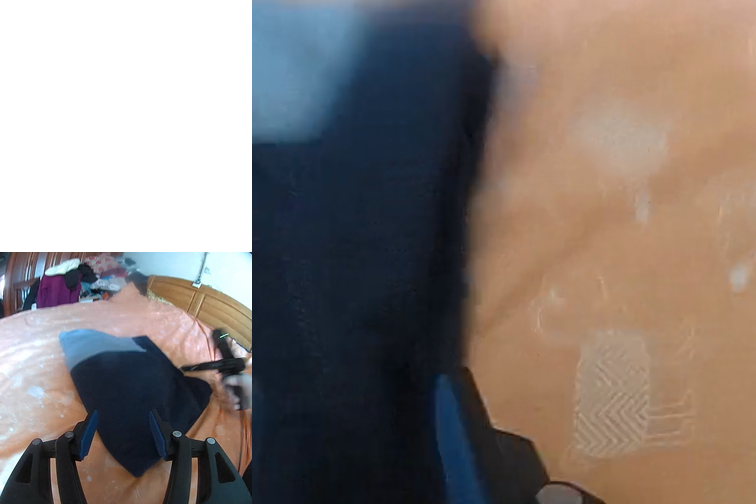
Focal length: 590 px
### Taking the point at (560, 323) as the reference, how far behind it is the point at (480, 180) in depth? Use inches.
1.3 inches

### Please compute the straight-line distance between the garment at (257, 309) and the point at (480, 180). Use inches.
3.5 inches

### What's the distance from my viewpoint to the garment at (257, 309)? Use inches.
7.1 inches

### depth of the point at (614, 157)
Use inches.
8.1 inches

